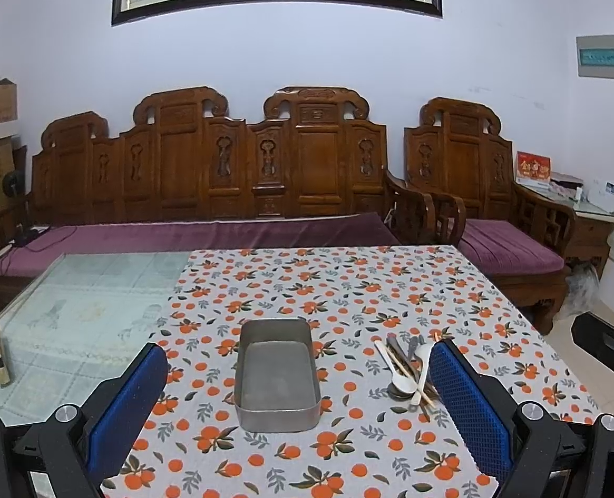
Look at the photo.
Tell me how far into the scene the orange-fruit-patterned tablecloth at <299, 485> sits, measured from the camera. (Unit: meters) 0.330 m
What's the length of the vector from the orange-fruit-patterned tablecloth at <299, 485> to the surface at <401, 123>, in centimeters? 163.8 cm
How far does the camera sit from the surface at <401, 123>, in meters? 1.561 m
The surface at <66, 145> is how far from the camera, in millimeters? 1433 mm
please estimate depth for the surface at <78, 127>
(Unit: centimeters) 141.8 cm
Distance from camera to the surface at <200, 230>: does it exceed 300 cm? Nope
